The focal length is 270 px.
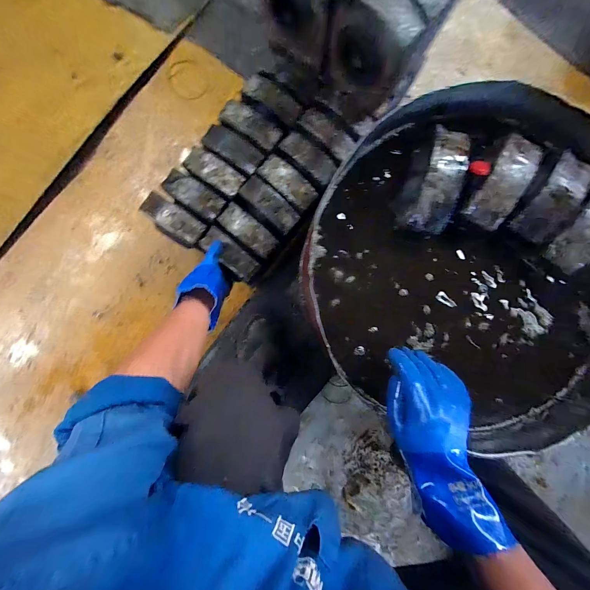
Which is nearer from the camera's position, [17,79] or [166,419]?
[166,419]

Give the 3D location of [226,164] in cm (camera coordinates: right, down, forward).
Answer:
(-16.9, -32.0, 65.3)

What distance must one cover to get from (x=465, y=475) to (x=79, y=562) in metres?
0.39

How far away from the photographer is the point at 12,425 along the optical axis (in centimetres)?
80.4

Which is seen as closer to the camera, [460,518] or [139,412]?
[139,412]

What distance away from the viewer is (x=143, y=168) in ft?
2.74

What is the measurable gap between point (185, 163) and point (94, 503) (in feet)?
2.24

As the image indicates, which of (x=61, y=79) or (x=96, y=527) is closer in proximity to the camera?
(x=96, y=527)

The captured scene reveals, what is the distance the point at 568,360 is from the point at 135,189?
1.16m

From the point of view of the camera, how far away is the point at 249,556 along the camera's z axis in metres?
0.20

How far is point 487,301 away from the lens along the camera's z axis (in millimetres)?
483

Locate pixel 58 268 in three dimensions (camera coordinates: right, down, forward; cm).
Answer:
(-72.0, -8.0, 81.1)

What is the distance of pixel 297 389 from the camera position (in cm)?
78.3

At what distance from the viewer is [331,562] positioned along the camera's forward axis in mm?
231

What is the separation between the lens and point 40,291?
2.625 feet

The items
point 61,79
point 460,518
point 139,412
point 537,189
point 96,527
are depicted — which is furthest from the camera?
point 61,79

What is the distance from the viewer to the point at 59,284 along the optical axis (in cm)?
80.9

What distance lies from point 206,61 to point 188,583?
1120mm

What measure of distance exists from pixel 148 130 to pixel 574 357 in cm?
120.3

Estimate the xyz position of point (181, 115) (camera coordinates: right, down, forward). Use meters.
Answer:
(-0.346, -0.550, 0.816)

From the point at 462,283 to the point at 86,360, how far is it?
1018mm

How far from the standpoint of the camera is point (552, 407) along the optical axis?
18.09 inches

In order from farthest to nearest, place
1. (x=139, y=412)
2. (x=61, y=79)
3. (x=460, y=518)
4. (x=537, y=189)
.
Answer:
(x=61, y=79) > (x=537, y=189) > (x=460, y=518) > (x=139, y=412)
